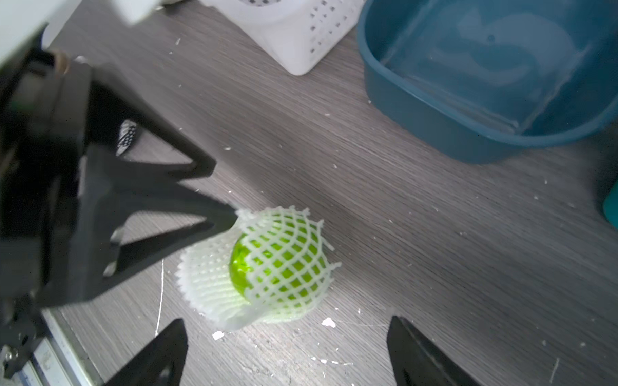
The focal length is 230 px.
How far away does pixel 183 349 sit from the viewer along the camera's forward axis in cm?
8.6

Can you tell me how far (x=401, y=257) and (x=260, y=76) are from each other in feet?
0.77

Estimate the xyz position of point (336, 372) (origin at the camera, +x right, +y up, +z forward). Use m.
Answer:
(0.022, -0.137, 0.184)

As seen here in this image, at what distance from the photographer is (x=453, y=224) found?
194 mm

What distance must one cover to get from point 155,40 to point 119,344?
36.7cm

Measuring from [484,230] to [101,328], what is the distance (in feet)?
1.26

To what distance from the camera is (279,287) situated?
5.38 inches

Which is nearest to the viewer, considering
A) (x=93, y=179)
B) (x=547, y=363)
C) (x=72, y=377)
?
(x=93, y=179)

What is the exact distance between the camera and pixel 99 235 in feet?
0.25

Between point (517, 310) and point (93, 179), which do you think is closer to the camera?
point (93, 179)

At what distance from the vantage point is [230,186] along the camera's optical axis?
24.1 centimetres

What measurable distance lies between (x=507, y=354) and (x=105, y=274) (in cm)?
25.2

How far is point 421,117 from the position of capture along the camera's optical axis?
173mm

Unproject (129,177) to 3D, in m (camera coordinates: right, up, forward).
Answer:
(-0.067, 0.006, 0.081)

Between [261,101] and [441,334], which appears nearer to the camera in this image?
[441,334]

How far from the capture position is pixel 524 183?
0.629ft

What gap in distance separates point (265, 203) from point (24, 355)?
0.32m

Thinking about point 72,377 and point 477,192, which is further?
point 72,377

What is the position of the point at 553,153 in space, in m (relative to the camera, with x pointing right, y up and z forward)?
(0.190, 0.028, 0.193)

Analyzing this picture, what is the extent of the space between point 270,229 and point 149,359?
0.293 feet

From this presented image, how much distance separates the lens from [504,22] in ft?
0.73

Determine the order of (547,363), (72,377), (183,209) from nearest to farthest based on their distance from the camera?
(183,209)
(547,363)
(72,377)

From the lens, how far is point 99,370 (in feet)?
0.73
